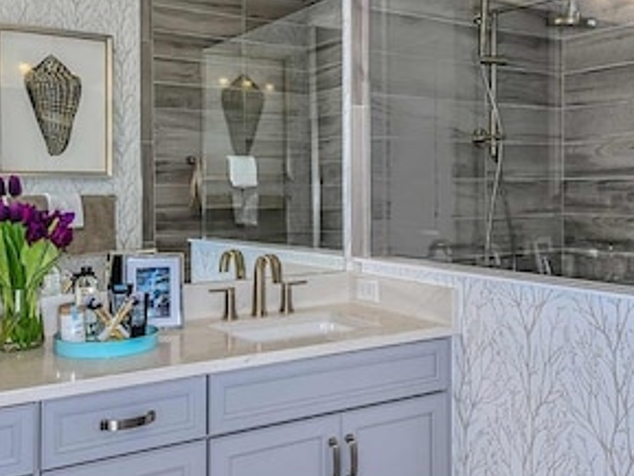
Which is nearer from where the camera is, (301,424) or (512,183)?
(301,424)

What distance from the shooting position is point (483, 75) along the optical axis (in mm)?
2506

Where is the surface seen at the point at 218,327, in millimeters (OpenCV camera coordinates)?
(-292, 266, 2223)

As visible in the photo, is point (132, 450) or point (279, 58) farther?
point (279, 58)

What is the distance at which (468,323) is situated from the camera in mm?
2126

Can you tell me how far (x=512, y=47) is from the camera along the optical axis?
8.09ft

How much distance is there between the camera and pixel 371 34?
2577 mm

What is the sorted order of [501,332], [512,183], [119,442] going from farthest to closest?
[512,183] → [501,332] → [119,442]

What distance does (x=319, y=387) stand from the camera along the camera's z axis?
193 cm

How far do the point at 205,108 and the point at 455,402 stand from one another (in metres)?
1.19

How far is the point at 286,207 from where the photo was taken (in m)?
2.53

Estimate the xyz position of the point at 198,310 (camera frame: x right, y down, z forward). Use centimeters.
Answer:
(-37, 22, 234)

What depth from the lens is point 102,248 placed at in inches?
84.6

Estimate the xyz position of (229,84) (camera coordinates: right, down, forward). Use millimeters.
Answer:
(-286, -507, 2395)

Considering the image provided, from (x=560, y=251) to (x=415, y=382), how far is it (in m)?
0.59

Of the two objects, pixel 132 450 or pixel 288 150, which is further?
pixel 288 150

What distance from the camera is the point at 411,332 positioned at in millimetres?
2090

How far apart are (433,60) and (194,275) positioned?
111 centimetres

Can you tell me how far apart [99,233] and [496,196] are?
128cm

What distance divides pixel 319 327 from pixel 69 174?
87cm

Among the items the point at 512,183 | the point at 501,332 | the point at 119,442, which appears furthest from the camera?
the point at 512,183

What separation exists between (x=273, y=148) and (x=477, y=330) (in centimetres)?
93

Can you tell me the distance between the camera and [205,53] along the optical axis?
234cm
